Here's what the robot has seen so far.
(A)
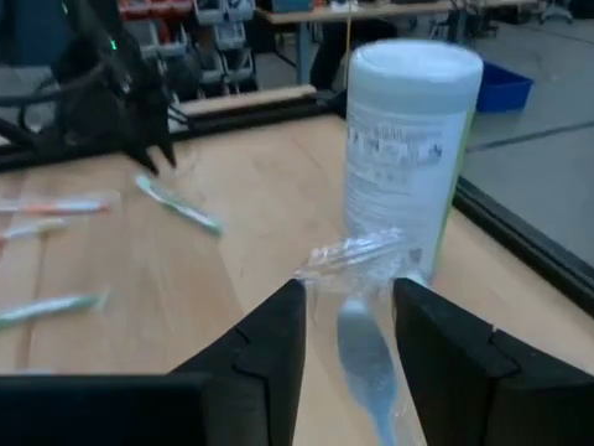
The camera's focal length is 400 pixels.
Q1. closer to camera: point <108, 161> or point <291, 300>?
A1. point <291, 300>

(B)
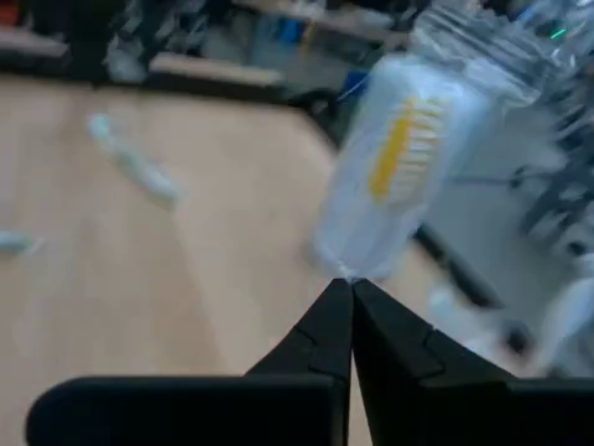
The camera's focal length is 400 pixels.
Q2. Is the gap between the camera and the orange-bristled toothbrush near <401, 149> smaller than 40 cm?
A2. yes

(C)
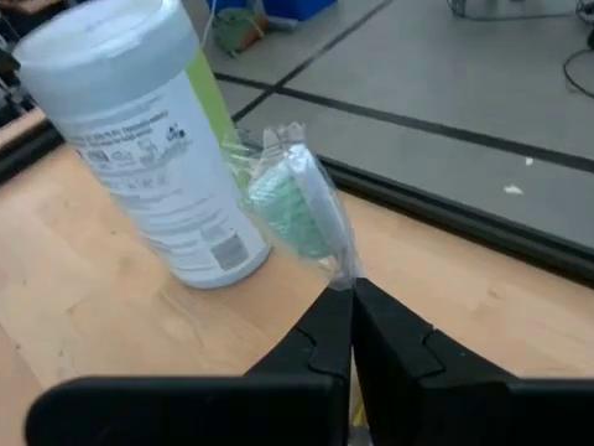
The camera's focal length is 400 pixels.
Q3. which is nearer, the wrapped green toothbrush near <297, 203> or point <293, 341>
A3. point <293, 341>

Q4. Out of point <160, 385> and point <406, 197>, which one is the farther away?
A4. point <406, 197>

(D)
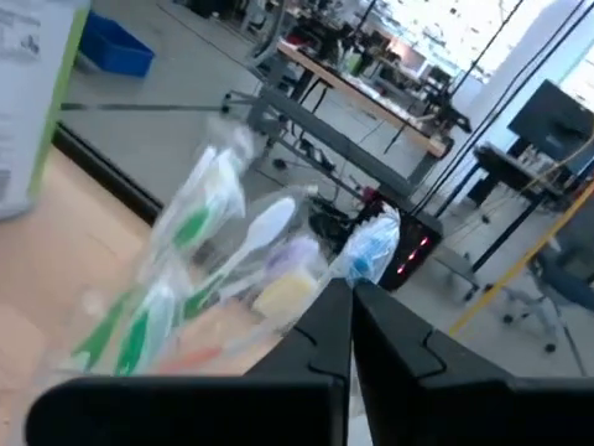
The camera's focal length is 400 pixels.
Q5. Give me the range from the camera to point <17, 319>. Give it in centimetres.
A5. 27.6 cm

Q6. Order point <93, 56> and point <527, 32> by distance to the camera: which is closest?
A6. point <93, 56>

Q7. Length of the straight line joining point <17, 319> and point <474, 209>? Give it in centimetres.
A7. 324.2 cm

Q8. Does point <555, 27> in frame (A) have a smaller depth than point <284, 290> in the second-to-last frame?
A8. no

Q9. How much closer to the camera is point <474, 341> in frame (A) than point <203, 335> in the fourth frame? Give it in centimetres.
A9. 27.4 cm

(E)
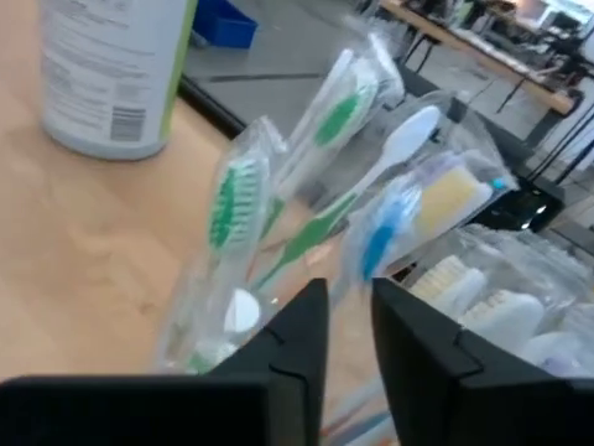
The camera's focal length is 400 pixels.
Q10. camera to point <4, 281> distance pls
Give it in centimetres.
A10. 23.3 cm

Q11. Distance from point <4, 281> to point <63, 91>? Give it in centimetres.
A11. 15.0 cm

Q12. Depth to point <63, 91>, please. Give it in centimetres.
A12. 30.3 cm

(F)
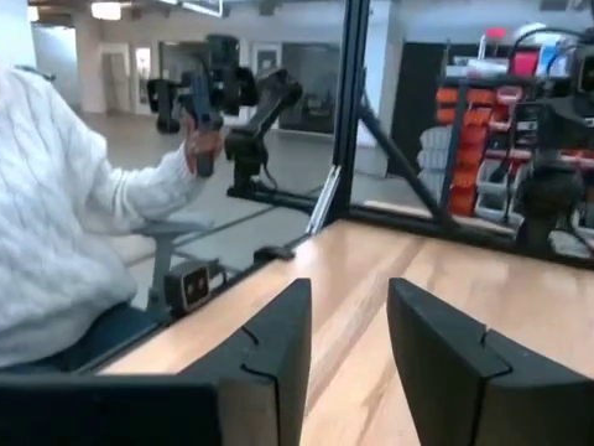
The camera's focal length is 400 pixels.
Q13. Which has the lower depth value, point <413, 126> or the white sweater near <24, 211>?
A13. the white sweater near <24, 211>

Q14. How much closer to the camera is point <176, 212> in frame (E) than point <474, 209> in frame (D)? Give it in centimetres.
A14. 276.8 cm

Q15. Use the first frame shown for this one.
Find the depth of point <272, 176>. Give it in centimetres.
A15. 60.0 cm

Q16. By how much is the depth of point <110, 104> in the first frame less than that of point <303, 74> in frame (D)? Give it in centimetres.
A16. 257.7 cm

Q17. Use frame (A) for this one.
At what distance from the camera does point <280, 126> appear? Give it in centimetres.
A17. 75.0 cm

